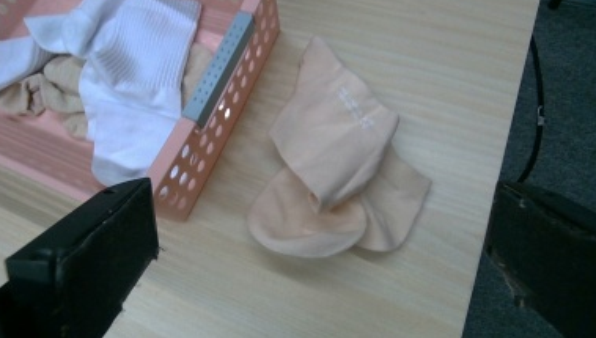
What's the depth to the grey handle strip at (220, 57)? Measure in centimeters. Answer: ~20 cm
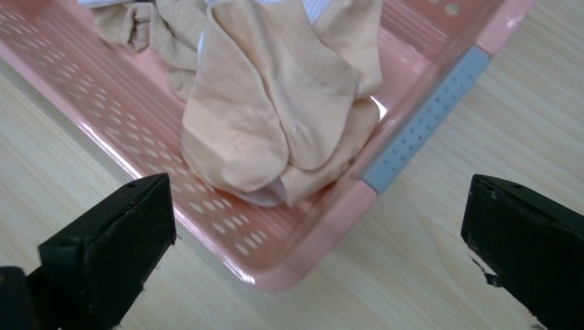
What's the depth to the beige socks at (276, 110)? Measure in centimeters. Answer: ~18 cm
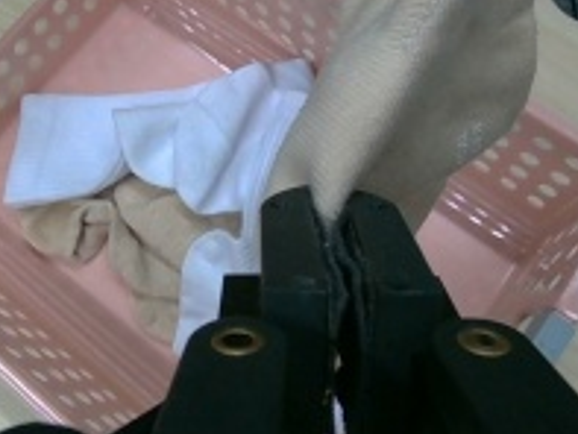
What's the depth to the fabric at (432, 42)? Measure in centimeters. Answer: ~9 cm
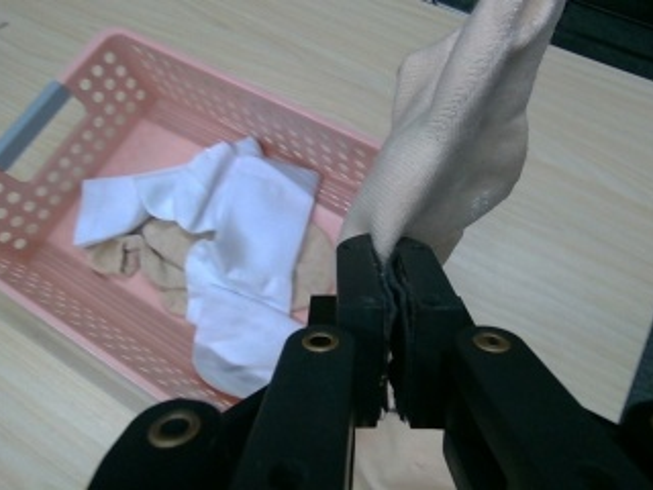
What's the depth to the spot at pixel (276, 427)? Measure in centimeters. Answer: ~5 cm
